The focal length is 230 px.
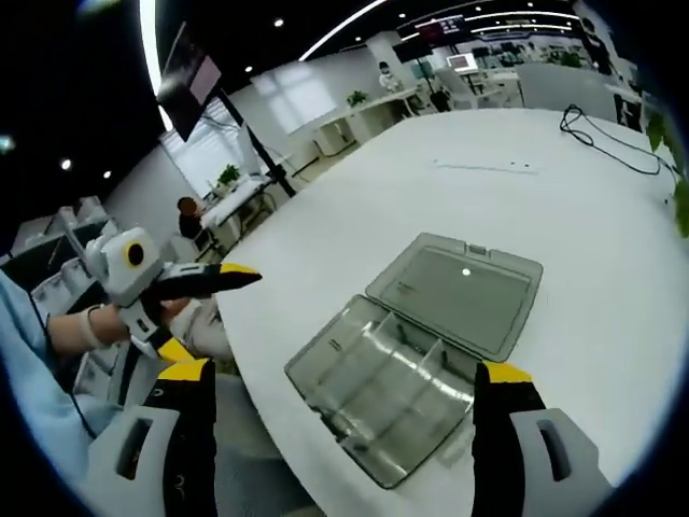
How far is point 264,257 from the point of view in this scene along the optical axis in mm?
546

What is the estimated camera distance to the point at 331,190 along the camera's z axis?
2.178ft

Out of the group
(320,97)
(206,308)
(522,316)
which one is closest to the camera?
(522,316)

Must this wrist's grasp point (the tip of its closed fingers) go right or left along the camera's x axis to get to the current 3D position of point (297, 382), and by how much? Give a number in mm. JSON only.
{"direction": "left", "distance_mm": 51}

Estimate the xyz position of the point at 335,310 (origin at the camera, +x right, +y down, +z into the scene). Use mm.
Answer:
(-13, 64, 306)

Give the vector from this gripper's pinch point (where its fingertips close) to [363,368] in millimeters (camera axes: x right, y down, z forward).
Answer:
(15, 50, 99)

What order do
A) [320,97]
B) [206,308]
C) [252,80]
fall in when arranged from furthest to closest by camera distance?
1. [320,97]
2. [252,80]
3. [206,308]

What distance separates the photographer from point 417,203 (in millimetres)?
399

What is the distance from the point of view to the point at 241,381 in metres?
0.29

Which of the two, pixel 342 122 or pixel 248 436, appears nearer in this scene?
pixel 248 436

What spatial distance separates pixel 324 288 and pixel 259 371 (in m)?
0.16

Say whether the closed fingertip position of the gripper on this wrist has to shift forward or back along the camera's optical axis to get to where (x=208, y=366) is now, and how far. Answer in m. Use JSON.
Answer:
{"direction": "back", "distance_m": 0.036}

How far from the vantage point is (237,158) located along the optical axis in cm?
406.0

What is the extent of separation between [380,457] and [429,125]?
1.01 m

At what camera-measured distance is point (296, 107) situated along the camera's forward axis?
4138 millimetres

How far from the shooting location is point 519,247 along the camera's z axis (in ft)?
0.74

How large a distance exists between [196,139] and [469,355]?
17.634 ft

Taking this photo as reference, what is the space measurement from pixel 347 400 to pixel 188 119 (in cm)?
117.1

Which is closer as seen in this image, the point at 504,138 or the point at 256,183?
the point at 504,138

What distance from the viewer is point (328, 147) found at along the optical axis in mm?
4330

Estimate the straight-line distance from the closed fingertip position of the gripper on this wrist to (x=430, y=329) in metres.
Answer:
0.09

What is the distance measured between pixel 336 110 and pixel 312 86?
0.85 m

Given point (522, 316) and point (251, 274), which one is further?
point (251, 274)

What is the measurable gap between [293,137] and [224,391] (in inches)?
202.89

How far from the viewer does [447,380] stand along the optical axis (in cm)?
17.3

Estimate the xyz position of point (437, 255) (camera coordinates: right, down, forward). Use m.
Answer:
(0.110, -0.009, 0.256)

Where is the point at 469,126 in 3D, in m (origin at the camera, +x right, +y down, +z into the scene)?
(0.421, -0.463, 0.583)
